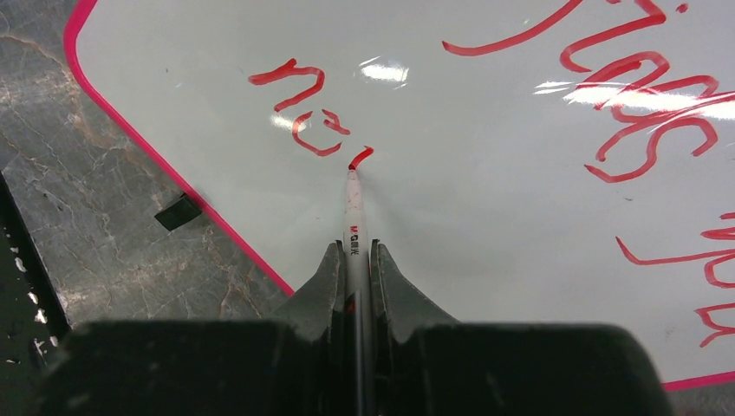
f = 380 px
<question>What distance is the spot at (603,309) from the camera at (cm)?</question>
<answer>19.7 cm.</answer>
<question>Which is farther away in this picture, the spot at (599,26) or the spot at (371,99)?</question>
<answer>The spot at (371,99).</answer>
<question>Depth difference? the spot at (277,297) vs. the spot at (716,158). Use cm.</question>
<answer>11.9 cm.</answer>
<question>So how far is the spot at (137,29) from the spot at (716,158) (cm)?</question>
<answer>25.5 cm.</answer>
<question>I'd like the distance from the camera to the spot at (137,29). Use cm.</question>
<answer>17.2 cm.</answer>
<question>What's the camera depth reading for the spot at (324,230) (cm)?</question>
<answer>21.1 cm.</answer>
